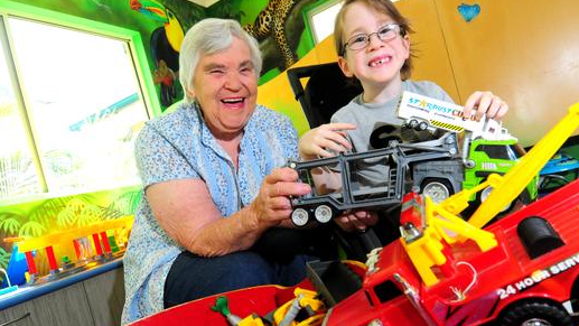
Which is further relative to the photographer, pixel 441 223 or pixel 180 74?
pixel 180 74

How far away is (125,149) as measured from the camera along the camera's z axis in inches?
138

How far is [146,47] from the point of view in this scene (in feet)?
12.6

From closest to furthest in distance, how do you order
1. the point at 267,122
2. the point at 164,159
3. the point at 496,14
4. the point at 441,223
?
the point at 441,223, the point at 164,159, the point at 267,122, the point at 496,14

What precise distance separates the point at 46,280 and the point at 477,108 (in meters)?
2.30

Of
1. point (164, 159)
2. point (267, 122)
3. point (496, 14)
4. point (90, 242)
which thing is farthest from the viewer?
point (90, 242)

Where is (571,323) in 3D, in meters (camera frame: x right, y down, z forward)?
(0.32, 0.18, 0.43)

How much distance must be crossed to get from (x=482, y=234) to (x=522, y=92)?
77.4 inches

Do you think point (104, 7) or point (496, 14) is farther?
point (104, 7)

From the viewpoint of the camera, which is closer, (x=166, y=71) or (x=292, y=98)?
(x=292, y=98)

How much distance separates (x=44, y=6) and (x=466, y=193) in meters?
3.50

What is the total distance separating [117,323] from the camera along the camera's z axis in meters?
2.24

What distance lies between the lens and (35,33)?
309 cm

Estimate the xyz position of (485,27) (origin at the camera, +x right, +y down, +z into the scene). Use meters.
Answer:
(1.08, -0.75, 2.10)

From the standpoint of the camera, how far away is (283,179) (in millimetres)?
824

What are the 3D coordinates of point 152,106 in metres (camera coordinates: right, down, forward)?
(-1.28, -0.53, 3.84)

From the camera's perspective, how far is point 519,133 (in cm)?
211

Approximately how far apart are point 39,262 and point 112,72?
5.84 ft

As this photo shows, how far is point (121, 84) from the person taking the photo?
12.1ft

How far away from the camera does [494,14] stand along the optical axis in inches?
81.6

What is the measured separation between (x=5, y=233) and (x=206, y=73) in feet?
6.67

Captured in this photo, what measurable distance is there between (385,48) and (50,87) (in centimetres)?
287

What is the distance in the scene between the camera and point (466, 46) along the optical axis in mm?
2164
